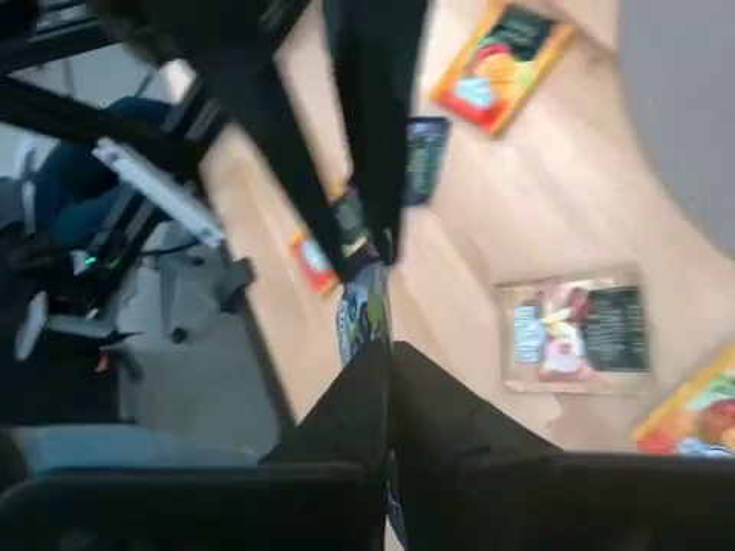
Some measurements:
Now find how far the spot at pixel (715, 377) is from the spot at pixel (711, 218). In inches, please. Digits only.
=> 3.0
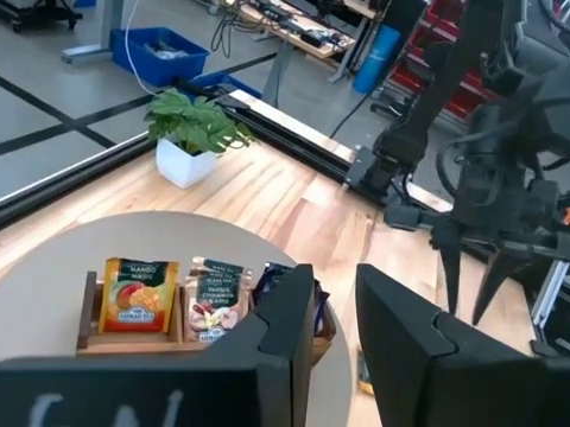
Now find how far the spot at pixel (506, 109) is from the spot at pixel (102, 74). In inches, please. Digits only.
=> 107.1
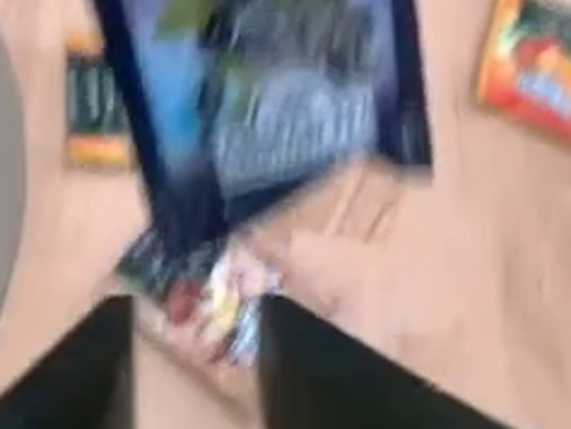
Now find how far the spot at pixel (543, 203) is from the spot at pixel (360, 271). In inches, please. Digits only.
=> 3.8
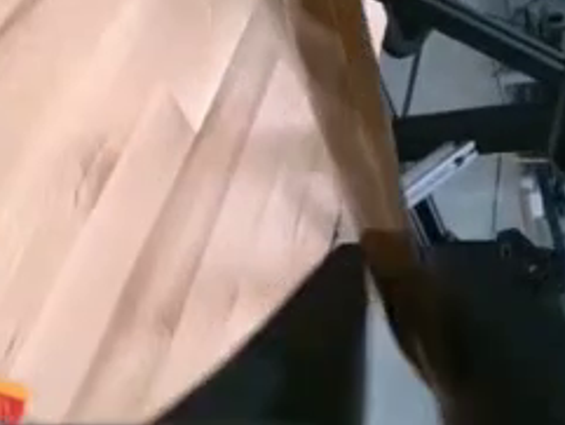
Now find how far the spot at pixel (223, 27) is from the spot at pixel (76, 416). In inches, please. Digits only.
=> 10.2
